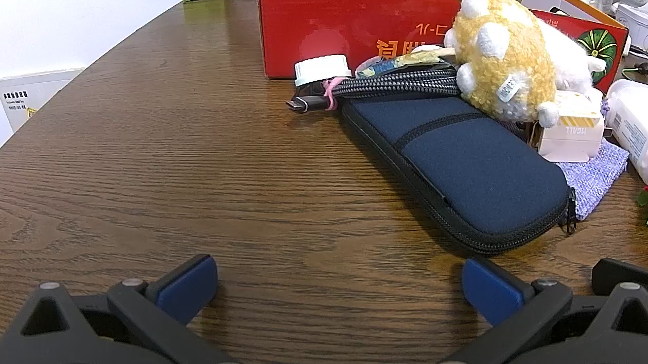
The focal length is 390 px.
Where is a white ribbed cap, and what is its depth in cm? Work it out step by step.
Pixel: (329, 67)
Opposite edges: (295, 74), (347, 64)
Apparent span = √((347 − 295)² + (74 − 64)²) = 53 px
Actual span ≈ 3.7 cm
Distance = focal length × actual span ÷ apparent span = 390 × 3.7 ÷ 53 = 27.2 cm
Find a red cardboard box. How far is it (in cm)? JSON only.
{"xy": [361, 11], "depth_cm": 26.8}
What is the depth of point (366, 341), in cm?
13.3
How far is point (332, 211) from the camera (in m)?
0.187
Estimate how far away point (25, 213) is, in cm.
17.7
